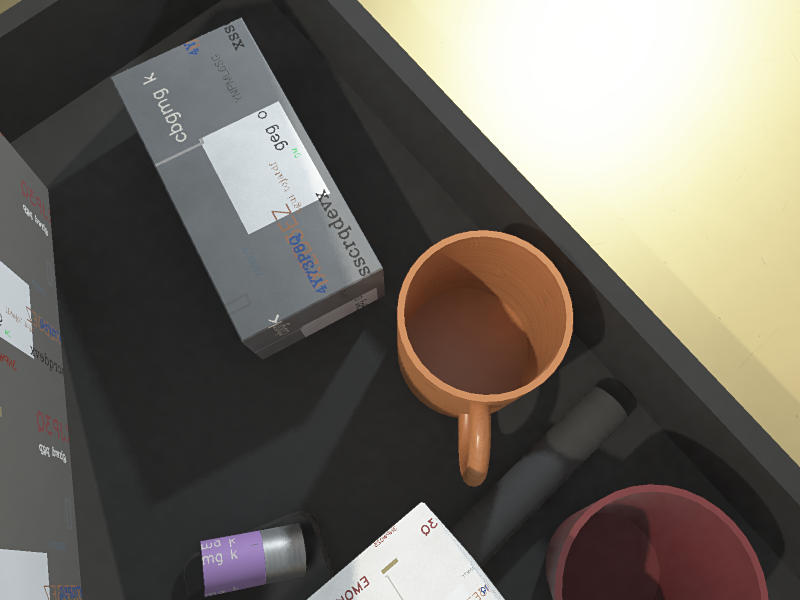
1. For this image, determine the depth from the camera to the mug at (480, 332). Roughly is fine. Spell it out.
Sixteen inches
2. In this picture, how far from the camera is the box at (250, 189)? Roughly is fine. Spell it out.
Fourteen inches
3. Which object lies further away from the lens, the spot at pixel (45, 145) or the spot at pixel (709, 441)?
The spot at pixel (45, 145)
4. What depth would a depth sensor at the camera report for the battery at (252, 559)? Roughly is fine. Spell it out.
Thirteen inches
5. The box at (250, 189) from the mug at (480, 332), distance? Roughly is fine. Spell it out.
Six inches
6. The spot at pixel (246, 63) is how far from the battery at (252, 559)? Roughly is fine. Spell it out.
Ten inches
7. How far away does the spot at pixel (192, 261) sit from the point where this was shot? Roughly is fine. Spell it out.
Sixteen inches
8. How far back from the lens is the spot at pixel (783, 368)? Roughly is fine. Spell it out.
Sixteen inches
